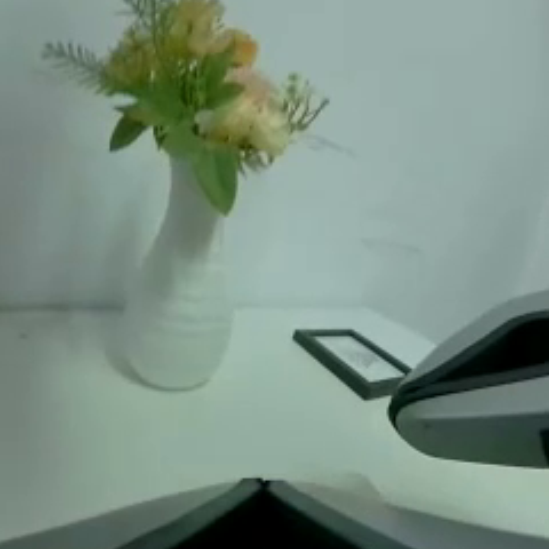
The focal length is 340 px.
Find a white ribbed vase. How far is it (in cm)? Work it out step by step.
Location: (177, 316)
Edges: (137, 266), (231, 301)
Apparent span = sqrt((231 - 137)^2 + (301 - 266)^2) = 100 px
Actual span: about 8.5 cm
Depth = focal length * actual span / apparent span = 340 * 8.5 / 100 = 28.9 cm
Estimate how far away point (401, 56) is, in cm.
53.6
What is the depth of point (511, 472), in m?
0.28
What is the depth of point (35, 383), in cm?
26.3
